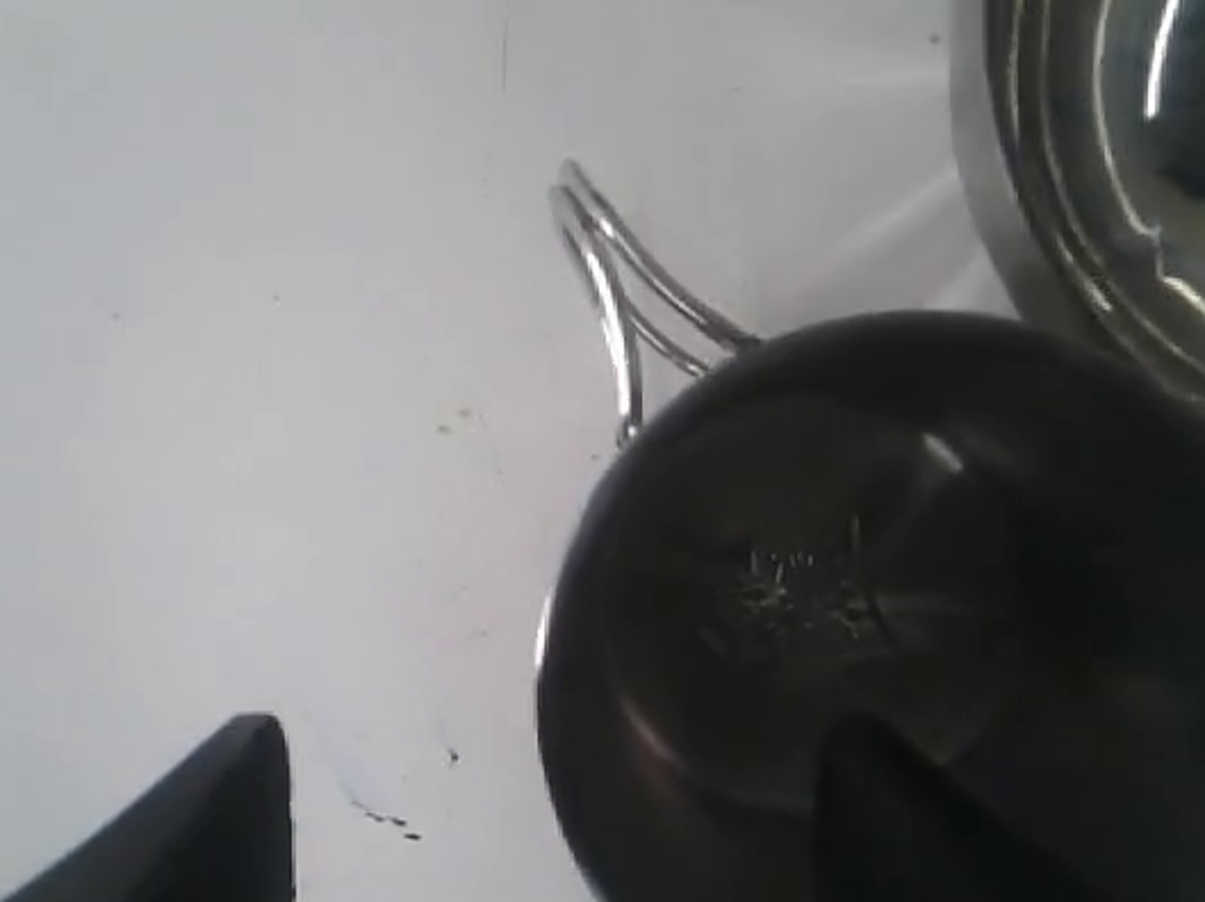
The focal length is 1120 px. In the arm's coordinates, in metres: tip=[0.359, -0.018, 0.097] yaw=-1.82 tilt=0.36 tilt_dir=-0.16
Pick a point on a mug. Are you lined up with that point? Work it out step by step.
Mug: pixel (841, 661)
Spot straight below the gripper: (564, 663)
Offset right in the image ≈ 0.048 m
Offset up in the image ≈ 0.003 m
Image right, in the arm's axes = (cos(yaw), sin(yaw)) = (cos(-1.82), sin(-1.82)) = (-0.247, -0.969)
Image up, in the arm's axes = (-sin(yaw), cos(yaw)) = (0.969, -0.247)
Move = offset right × image right + offset up × image up = 0.048 × (-0.247, -0.969) + 0.003 × (0.969, -0.247) = (-0.009, -0.047) m
Target = tip + move = (0.359, -0.018) + (-0.009, -0.047) = (0.350, -0.065) m
Length of the move = √((-0.009)² + (-0.047)²) = 0.048 m
Lined up (within 0.02 m)? 0.048 ≥ 0.02, so no
